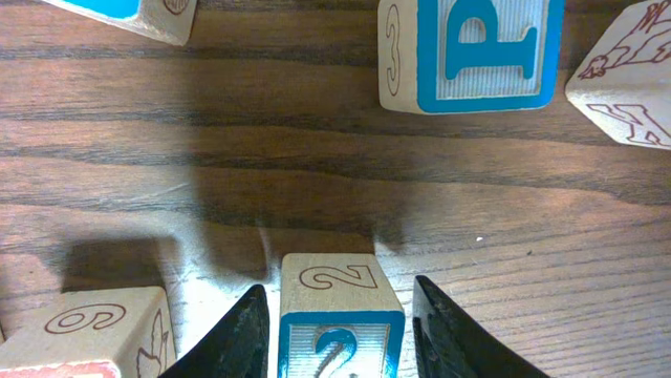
- how much sideways and how much vertical for the gripper to target the cube @ [619, 87]
- 7.2 cm right, 5.9 cm up
- How far away along the pointing direction is the cube @ [619, 87] from the gripper fingertips?
- 1.6 cm
